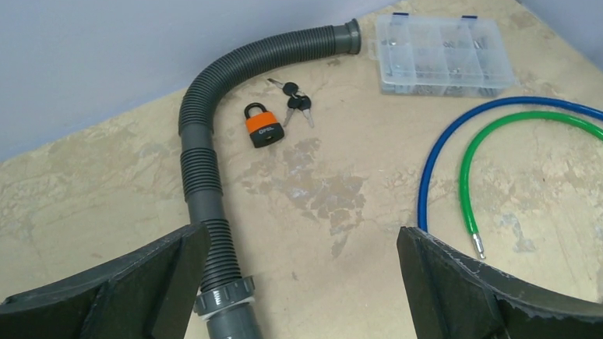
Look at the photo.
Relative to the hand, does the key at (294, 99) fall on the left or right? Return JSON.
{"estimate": "left"}
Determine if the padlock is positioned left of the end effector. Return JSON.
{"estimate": true}
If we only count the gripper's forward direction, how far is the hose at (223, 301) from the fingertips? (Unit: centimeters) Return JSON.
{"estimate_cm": 4.9}
